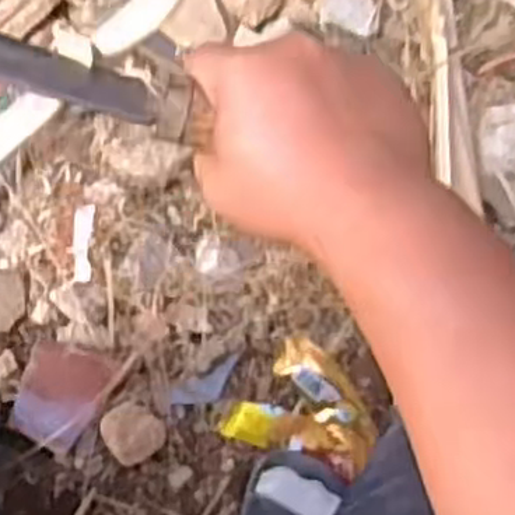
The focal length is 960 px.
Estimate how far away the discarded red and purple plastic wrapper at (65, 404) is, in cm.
80.2
